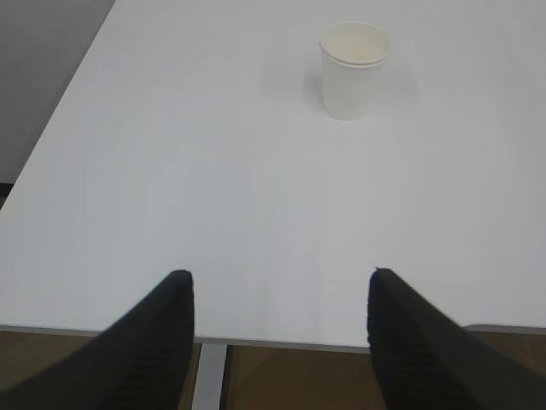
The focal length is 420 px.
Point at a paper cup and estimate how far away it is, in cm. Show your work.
Location: (355, 47)
Edge pixels: (322, 59), (375, 80)
Span in the image = √((375 − 322)² + (80 − 59)²) = 57 px
Physical span ≈ 5.9 cm
Depth = focal length × physical span ÷ span in the image = 420 × 5.9 ÷ 57 = 43.5 cm
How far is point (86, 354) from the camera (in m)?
0.08
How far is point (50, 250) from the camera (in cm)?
38.7
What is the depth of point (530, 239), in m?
0.39
